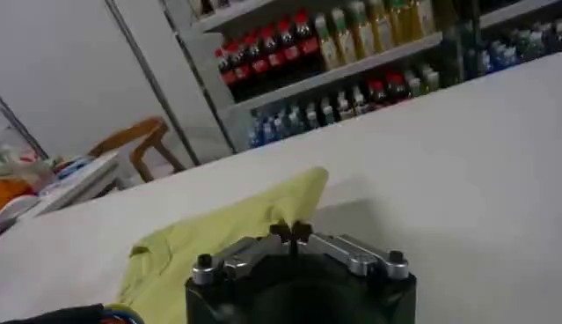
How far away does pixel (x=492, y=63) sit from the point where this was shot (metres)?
approximately 1.123 metres

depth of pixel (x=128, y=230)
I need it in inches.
approximately 18.6 inches

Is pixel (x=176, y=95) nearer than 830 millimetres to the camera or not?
no

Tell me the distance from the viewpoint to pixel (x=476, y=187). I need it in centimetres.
approximately 26.9 centimetres

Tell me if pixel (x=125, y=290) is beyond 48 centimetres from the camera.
no

